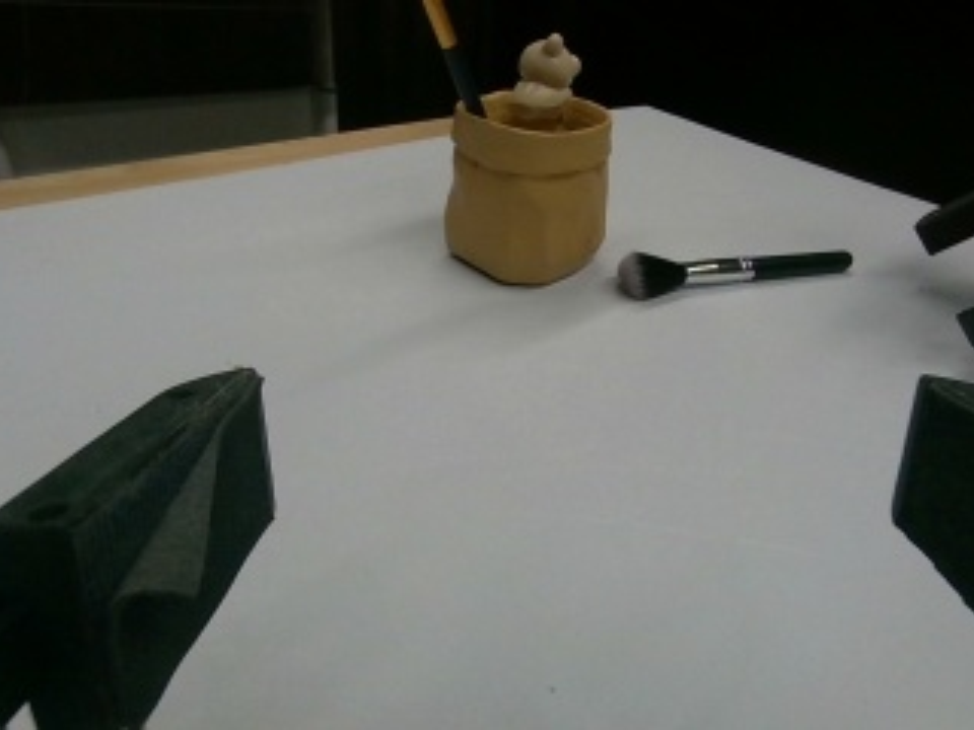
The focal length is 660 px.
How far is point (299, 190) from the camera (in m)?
0.403
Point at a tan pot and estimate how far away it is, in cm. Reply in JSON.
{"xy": [531, 174], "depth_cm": 29.5}
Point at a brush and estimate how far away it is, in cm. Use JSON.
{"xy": [649, 278], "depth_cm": 32.7}
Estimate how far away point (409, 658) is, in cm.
16.7
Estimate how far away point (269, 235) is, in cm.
34.9
